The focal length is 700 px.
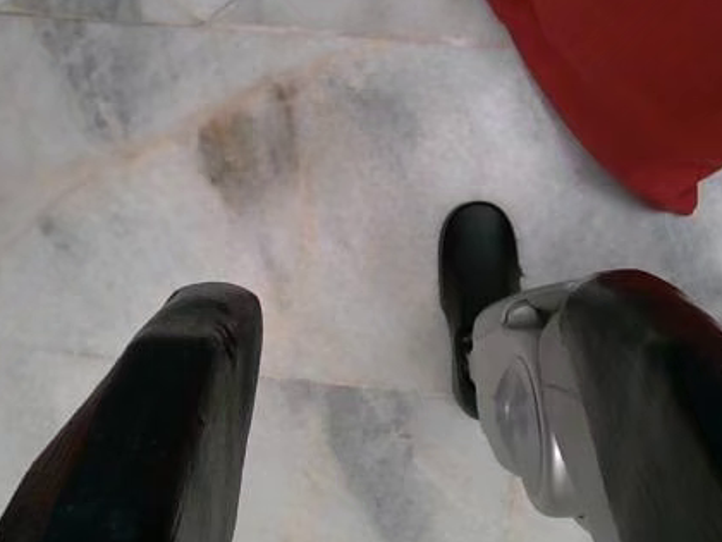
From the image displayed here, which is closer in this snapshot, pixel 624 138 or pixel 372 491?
pixel 624 138

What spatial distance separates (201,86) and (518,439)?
0.45 meters

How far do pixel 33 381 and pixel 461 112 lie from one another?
477 mm

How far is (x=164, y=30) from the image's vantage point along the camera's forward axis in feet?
2.04

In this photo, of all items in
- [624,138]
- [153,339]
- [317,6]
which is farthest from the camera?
[317,6]

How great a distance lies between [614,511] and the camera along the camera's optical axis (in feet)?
0.29

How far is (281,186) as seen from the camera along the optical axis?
0.63 meters

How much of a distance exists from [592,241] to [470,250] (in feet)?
0.37

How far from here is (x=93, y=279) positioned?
2.147ft

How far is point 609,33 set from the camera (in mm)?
470

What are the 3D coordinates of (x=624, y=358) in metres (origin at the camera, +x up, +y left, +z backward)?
(-0.011, -0.032, -0.084)

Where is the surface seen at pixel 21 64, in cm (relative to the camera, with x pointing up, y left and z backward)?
(19.1, 31.4, -63.9)

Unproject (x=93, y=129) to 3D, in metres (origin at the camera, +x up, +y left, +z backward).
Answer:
(0.130, 0.246, -0.639)

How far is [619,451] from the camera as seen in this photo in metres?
0.09

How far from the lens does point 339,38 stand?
611 millimetres

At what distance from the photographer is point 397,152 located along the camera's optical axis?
2.023ft

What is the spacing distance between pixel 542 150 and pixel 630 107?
0.11m

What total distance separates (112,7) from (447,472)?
52.2cm

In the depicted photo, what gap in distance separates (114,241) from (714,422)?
0.64 metres

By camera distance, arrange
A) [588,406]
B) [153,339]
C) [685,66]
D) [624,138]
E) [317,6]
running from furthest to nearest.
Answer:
[317,6] > [624,138] > [685,66] > [588,406] > [153,339]

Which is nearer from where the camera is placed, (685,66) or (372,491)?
(685,66)

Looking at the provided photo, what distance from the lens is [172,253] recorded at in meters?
0.64

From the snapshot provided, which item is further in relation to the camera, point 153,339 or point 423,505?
point 423,505
